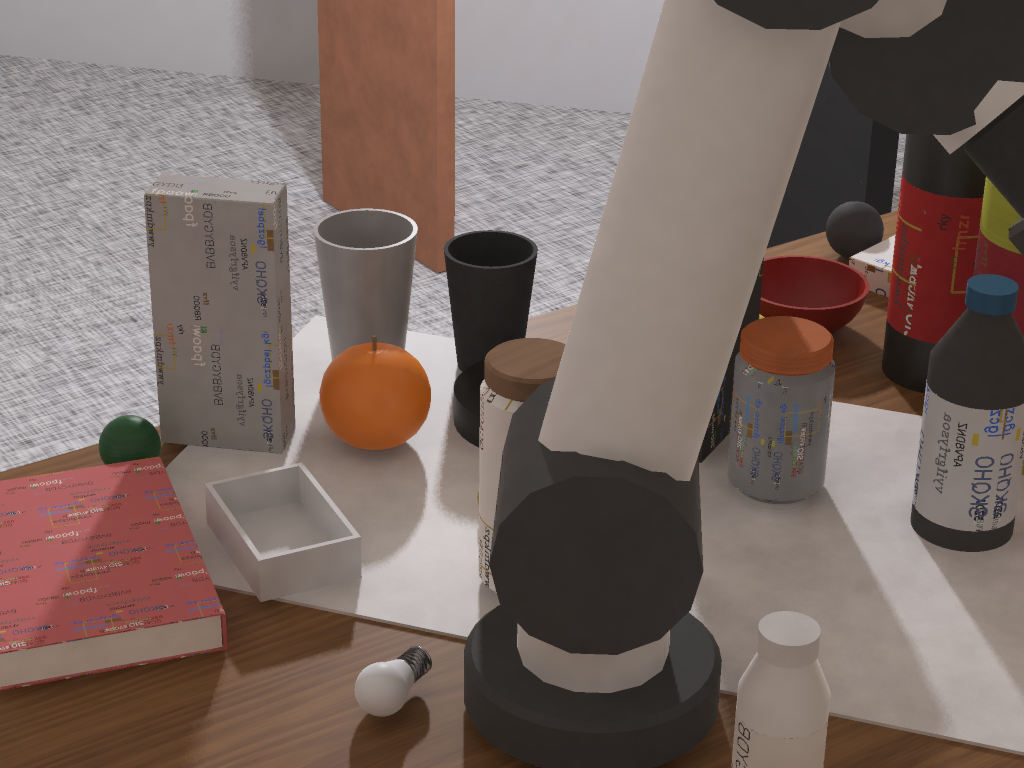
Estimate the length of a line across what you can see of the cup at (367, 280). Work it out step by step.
Physical size ≈ 6.4 cm
Edges: (321, 287), (412, 274)
Size in the image = √((412 - 321)² + (287 - 274)²) = 92 px
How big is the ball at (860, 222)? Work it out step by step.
Physical size ≈ 4.5 cm
Edges: (828, 239), (879, 214)
Size in the image = √((879 - 828)² + (239 - 214)²) = 57 px
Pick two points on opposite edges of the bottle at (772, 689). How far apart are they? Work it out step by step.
Physical size ≈ 4.4 cm
Edges: (738, 687), (829, 694)
Size in the image = √((829 - 738)² + (694 - 687)²) = 91 px
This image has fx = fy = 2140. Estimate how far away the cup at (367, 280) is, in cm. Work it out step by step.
Distance from the camera = focal length × physical size / size in the image = 2140 × 6.4 / 92 = 148.9 cm
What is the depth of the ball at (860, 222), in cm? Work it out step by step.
Distance from the camera = focal length × physical size / size in the image = 2140 × 4.5 / 57 = 168.9 cm
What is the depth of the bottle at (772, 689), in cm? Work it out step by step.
Distance from the camera = focal length × physical size / size in the image = 2140 × 4.4 / 91 = 103.5 cm
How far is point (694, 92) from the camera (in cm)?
97.3
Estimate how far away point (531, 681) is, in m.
1.133
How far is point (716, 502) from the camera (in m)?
1.369
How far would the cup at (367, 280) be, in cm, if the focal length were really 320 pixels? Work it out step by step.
Distance from the camera = focal length × physical size / size in the image = 320 × 6.4 / 92 = 22.3 cm
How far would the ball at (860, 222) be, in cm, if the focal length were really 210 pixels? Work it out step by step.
Distance from the camera = focal length × physical size / size in the image = 210 × 4.5 / 57 = 16.6 cm
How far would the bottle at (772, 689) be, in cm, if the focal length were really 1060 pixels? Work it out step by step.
Distance from the camera = focal length × physical size / size in the image = 1060 × 4.4 / 91 = 51.3 cm
